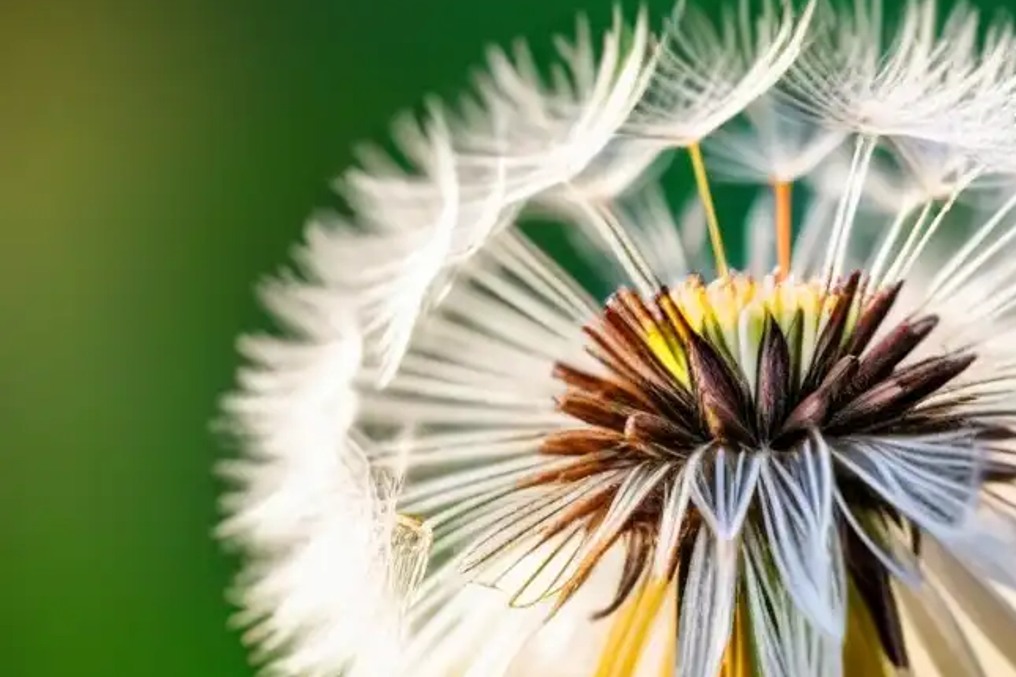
The width of the brown seed cluster is two centimetres.
The scene depth at the brown seed cluster is ten centimetres.
